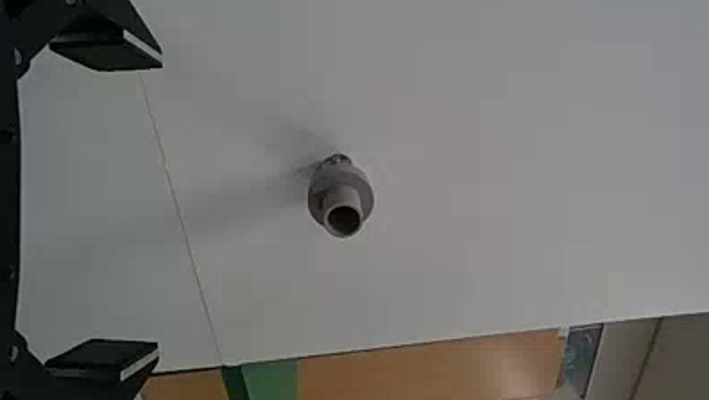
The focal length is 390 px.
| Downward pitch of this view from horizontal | 64 deg |
